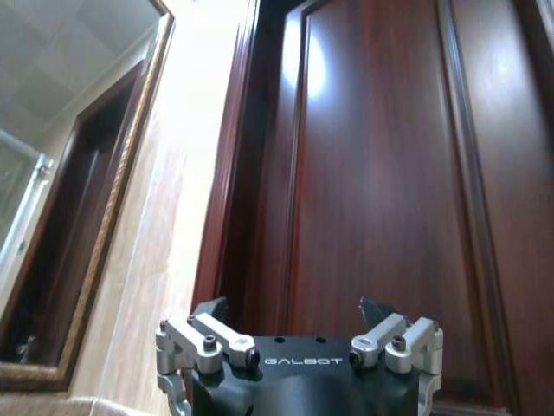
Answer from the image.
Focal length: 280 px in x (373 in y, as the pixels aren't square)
- How far does the camera sit from the spot at pixel (526, 377)?
A) 39.3 inches B) 16.1 inches C) 25.1 inches
- B
- At what distance from the camera does the spot at pixel (434, 258) appear?
A) 21.1 inches B) 4.7 inches C) 9.9 inches
- A
- Checking: how far is the spot at pixel (328, 295) from my camera right now?
A) 25.0 inches B) 38.6 inches C) 59.6 inches
- A
- Range to the spot at pixel (300, 318)?
A) 37.7 inches B) 25.7 inches
- B
